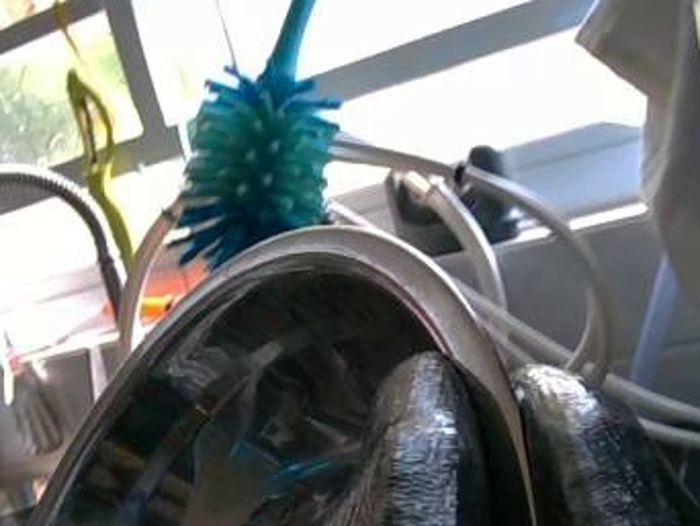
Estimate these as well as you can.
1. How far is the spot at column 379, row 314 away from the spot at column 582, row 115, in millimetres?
387 mm.
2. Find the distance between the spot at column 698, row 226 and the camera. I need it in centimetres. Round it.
30 cm.
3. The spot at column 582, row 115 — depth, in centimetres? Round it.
48 cm.
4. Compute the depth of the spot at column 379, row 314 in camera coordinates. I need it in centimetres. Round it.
13 cm.
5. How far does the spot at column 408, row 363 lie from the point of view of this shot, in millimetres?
91 mm.
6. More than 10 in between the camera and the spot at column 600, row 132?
Yep.
